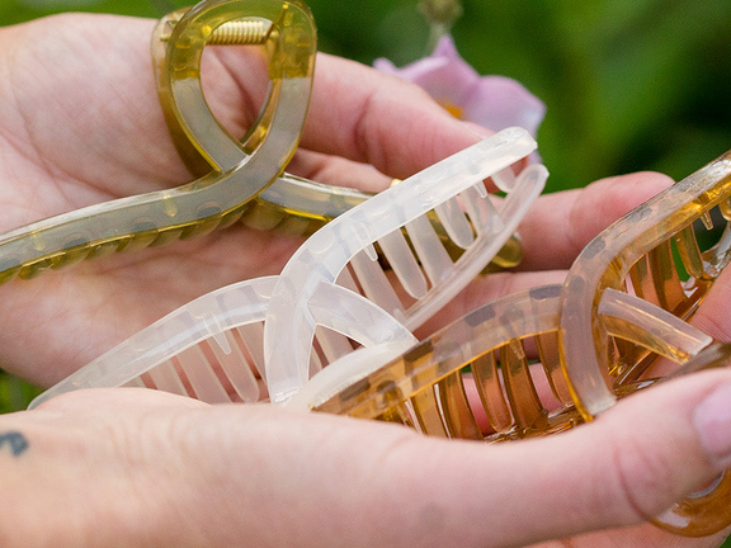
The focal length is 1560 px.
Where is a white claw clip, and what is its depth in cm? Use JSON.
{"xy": [335, 292], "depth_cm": 29.8}
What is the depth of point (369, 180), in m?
0.35
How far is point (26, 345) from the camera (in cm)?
32.2
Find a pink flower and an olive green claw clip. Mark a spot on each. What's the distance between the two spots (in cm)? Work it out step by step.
Pink flower: at (471, 90), depth ≈ 35.3 cm
Olive green claw clip: at (204, 151), depth ≈ 32.2 cm
Gap across the image ≈ 5.9 cm
Depth gap = 35.3 − 32.2 = 3.1 cm
Straight-line distance = √(gap across the image² + depth gap²) = √(5.9² + 3.1²) = 6.7 cm
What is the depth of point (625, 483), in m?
0.24
